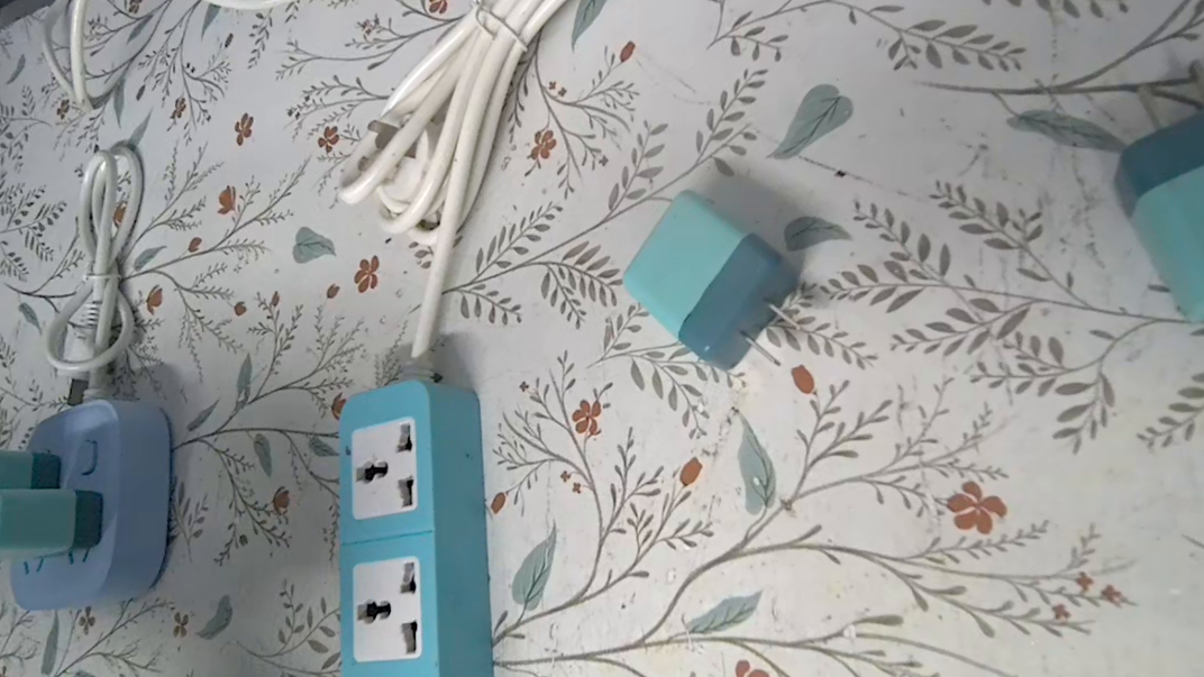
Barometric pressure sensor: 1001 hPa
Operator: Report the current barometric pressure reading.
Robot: The barometric pressure reading is 1001 hPa.
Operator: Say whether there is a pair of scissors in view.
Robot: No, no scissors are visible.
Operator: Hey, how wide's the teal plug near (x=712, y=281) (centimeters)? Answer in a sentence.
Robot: I'd say 4.9 cm.
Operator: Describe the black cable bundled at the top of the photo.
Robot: That bundled cable is white, not black.
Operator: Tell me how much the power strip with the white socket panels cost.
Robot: I can't tell what the power strip cost from a photo.
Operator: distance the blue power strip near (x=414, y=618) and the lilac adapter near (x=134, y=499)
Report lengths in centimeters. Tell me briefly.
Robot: Approximately 20.4 cm.
